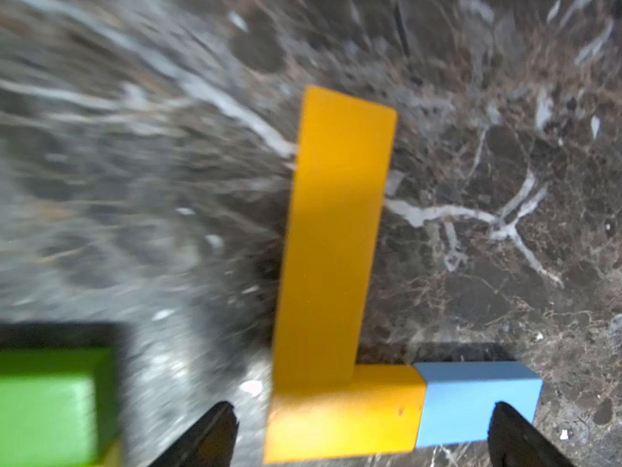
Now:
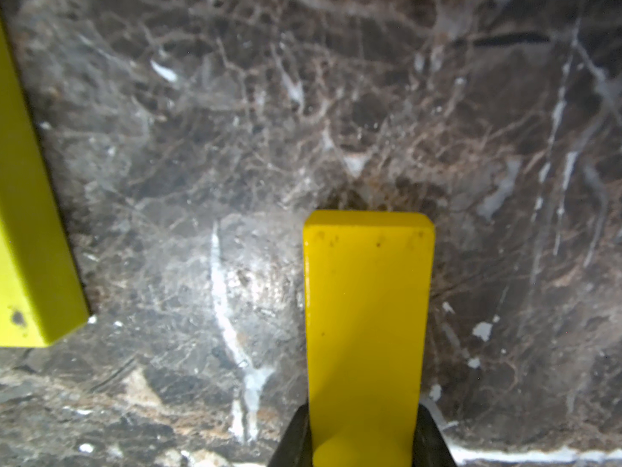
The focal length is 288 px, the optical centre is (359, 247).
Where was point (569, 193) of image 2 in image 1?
out of view
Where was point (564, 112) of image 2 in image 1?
out of view
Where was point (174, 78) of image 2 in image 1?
out of view
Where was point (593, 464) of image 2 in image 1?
out of view
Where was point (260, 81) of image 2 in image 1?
out of view
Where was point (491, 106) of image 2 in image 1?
out of view
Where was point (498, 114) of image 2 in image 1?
out of view
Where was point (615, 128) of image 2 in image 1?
out of view
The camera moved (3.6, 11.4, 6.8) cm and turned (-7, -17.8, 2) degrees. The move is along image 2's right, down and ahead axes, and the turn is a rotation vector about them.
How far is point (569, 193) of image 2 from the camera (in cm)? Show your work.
Same point in image 1: out of view, so can't triangulate
Depth by eye ≈ 7.4 cm
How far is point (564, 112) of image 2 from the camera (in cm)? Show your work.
Same point in image 1: out of view, so can't triangulate
Depth by eye ≈ 6.8 cm
